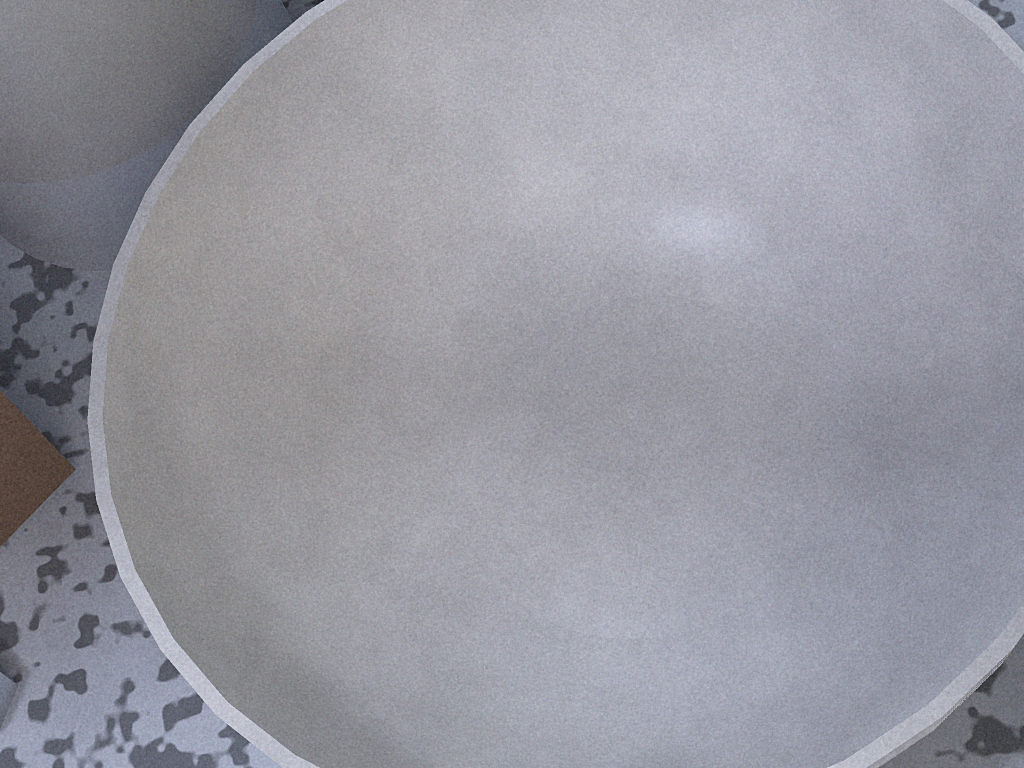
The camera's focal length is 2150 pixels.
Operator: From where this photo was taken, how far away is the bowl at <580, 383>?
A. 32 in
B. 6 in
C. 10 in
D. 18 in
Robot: D
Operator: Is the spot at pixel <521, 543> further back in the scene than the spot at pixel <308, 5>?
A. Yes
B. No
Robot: B
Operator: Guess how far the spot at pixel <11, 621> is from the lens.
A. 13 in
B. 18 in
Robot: B
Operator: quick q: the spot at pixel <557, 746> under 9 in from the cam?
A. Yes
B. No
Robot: B
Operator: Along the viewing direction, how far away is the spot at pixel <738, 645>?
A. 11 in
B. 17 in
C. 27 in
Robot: B
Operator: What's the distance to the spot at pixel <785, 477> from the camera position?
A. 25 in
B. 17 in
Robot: B
